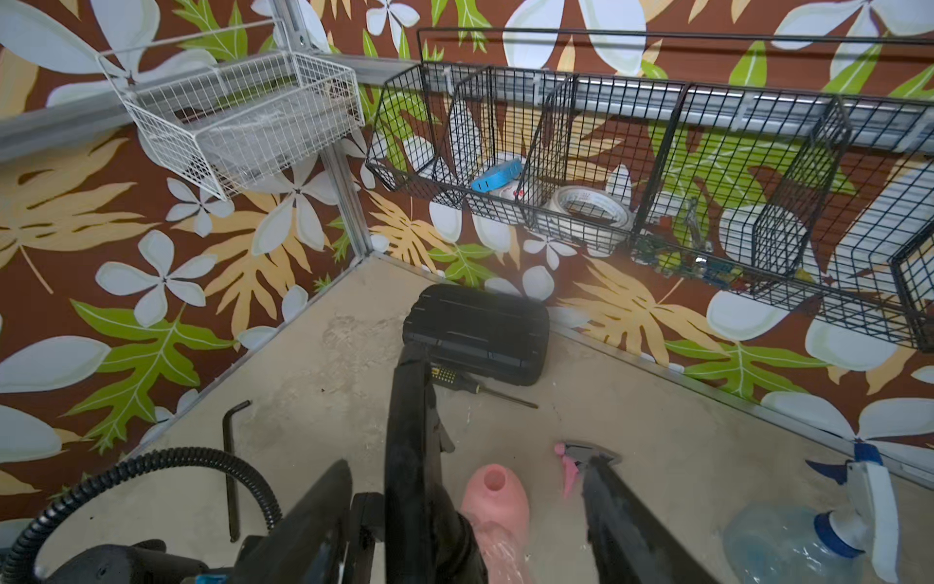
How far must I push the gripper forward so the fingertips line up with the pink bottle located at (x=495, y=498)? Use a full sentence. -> Along where the gripper points, the separation between its tips and the pink bottle located at (x=495, y=498) is 0.143m.
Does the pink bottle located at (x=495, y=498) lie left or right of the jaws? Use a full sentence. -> Horizontally, the pink bottle located at (x=495, y=498) is offset from the gripper to the right.
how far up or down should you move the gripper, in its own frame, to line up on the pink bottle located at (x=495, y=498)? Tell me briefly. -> Shift 0.228m down.
